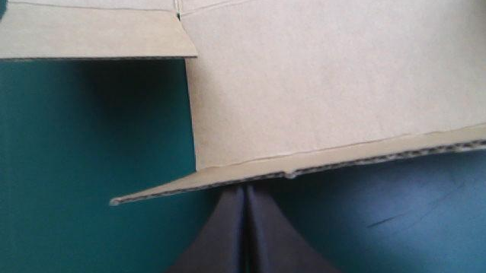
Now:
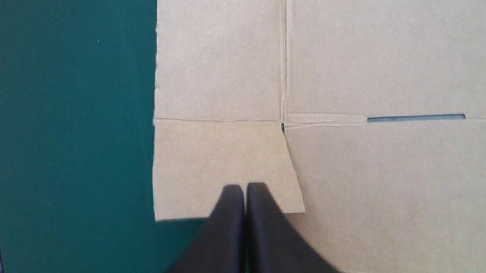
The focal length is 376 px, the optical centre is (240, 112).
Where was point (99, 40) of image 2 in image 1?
out of view
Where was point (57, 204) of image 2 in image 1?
out of view
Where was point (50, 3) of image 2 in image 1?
out of view
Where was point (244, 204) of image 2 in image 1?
on the gripper
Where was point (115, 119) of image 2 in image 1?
out of view
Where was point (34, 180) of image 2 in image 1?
out of view
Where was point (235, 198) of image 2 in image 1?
on the gripper
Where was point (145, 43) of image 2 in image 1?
out of view
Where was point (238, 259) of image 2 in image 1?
on the gripper
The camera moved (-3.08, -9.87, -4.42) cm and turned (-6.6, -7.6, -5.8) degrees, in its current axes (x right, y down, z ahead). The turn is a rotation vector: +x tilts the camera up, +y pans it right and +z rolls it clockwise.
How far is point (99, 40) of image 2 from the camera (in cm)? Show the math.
Same point in image 1: out of view, so can't triangulate
Depth ≈ 35.9 cm
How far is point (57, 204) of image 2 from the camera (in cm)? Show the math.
Same point in image 1: out of view, so can't triangulate
Depth ≈ 34.9 cm
